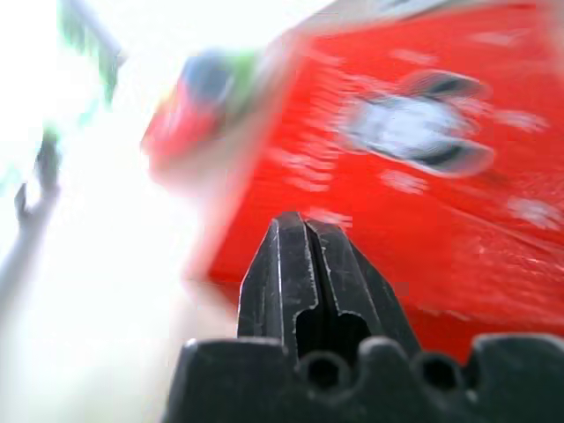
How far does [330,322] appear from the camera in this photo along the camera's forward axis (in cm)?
6.3

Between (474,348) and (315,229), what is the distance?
0.04 m

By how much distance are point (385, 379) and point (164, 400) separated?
213 millimetres

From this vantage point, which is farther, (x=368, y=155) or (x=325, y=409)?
(x=368, y=155)

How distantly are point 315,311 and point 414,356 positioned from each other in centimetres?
1.9

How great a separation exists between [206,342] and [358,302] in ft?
0.09

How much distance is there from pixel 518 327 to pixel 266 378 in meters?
0.09

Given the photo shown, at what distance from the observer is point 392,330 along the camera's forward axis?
0.06 metres

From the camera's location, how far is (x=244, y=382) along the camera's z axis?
50 millimetres

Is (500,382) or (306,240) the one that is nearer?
(500,382)

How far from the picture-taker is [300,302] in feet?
0.20

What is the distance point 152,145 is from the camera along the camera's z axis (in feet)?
1.27

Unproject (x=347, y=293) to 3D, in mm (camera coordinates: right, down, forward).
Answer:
(13, 15, 65)

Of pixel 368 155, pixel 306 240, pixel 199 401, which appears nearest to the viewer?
pixel 199 401

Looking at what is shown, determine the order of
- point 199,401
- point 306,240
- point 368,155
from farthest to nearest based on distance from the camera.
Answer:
point 368,155, point 306,240, point 199,401

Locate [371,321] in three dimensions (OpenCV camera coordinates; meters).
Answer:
(0.016, 0.019, 0.061)

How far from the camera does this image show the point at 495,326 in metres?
0.10

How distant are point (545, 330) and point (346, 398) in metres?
0.08

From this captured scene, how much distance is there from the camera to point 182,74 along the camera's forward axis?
38.6 centimetres

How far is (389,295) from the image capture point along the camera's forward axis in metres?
0.07

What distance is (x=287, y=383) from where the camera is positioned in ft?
0.17

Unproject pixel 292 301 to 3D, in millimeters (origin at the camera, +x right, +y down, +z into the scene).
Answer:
(3, 16, 62)
